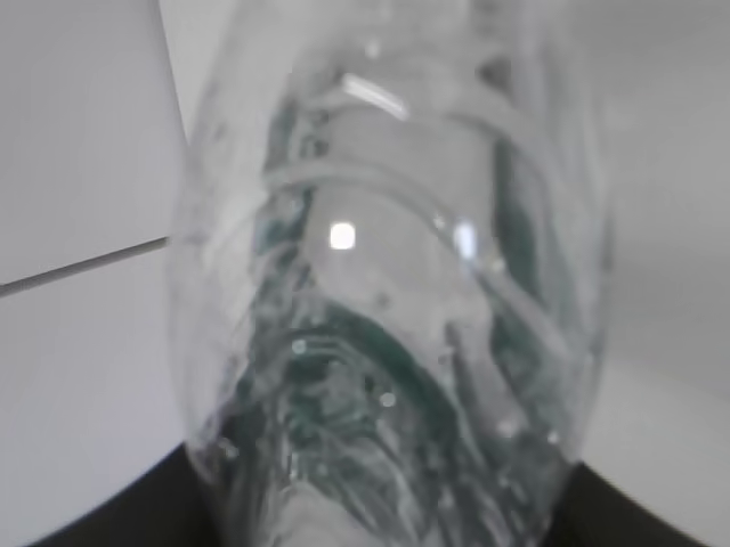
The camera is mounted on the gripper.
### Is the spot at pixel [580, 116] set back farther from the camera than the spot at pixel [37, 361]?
No.

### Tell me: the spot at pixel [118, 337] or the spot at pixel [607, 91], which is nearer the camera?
The spot at pixel [607, 91].

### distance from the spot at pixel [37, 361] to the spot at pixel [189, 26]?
0.248 m.

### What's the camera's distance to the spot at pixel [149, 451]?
0.439 m.

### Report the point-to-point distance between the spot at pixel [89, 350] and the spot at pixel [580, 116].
0.344 m.

